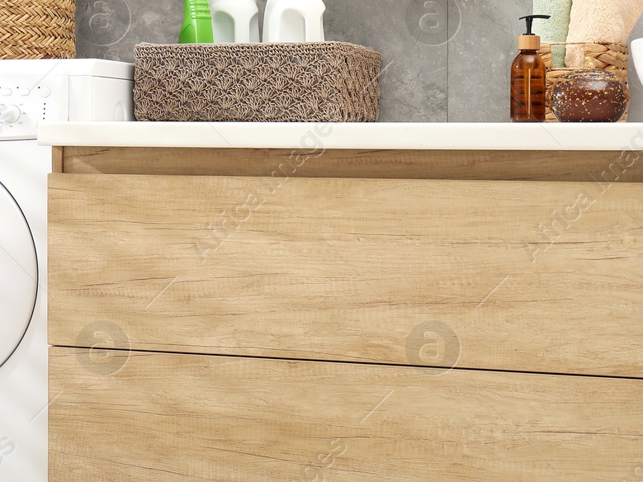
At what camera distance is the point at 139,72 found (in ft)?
6.44

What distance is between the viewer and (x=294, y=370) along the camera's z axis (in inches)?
64.3

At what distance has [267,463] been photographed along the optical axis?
65.0 inches

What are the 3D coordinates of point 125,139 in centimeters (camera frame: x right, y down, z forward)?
(-30, -15, 166)

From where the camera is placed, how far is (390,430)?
161 centimetres

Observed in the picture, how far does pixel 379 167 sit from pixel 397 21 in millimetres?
652

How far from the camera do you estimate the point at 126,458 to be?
1.71m

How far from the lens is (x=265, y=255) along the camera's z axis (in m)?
1.63

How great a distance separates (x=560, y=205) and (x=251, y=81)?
0.63 meters

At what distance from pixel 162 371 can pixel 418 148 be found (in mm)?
513

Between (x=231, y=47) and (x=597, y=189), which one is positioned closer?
(x=597, y=189)

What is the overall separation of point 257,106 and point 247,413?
0.55m

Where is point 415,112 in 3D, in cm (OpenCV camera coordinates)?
(18, -25, 217)

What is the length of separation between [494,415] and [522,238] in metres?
0.25

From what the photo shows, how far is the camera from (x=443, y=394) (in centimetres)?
158

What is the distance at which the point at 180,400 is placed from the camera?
1.67 metres

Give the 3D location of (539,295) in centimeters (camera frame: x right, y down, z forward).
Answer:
(30, 7, 154)

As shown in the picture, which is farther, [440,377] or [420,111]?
[420,111]

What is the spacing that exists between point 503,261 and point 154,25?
108 cm

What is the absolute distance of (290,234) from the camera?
5.31 feet
